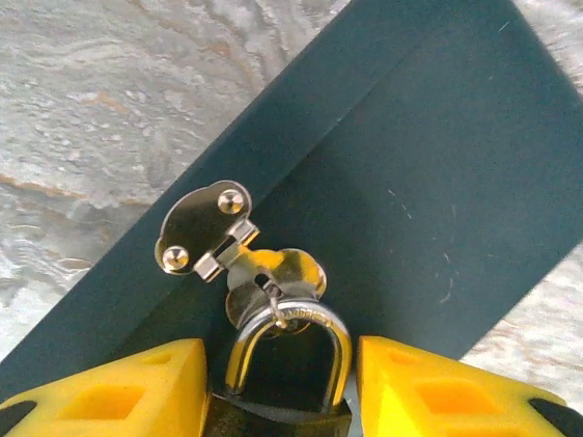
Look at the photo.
<question>Figure out the distance from the fingertips to the padlock.</question>
<answer>2 cm.</answer>
